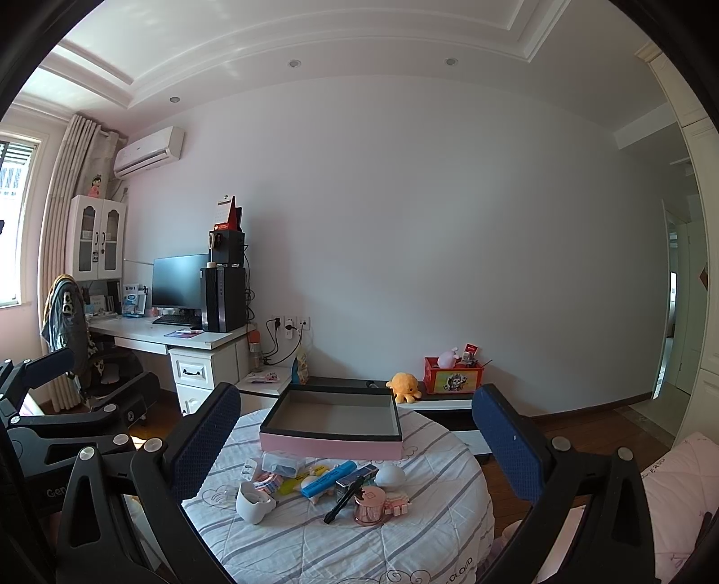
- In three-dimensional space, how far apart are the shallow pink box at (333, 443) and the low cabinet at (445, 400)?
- 1.092 metres
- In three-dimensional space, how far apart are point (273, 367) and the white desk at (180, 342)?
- 0.647 metres
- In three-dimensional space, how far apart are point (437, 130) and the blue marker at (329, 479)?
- 1.981 metres
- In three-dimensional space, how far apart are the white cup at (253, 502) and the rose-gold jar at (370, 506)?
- 0.168 metres
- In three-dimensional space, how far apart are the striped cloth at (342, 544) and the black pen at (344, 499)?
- 0.073 metres
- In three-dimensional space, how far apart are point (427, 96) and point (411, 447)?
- 2.113 metres
